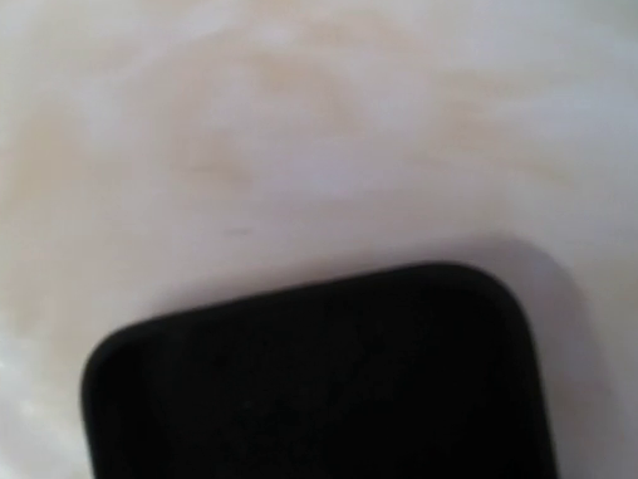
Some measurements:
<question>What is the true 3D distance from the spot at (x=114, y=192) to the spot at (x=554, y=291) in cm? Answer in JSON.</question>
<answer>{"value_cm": 7.9}</answer>
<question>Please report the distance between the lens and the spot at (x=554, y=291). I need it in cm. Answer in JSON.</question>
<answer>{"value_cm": 10.0}</answer>
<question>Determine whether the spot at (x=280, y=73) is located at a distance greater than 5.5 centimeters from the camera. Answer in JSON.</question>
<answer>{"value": true}</answer>
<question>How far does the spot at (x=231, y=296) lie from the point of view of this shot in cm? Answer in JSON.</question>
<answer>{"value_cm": 11.1}</answer>
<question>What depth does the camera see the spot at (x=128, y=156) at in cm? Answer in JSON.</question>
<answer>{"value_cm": 11.5}</answer>
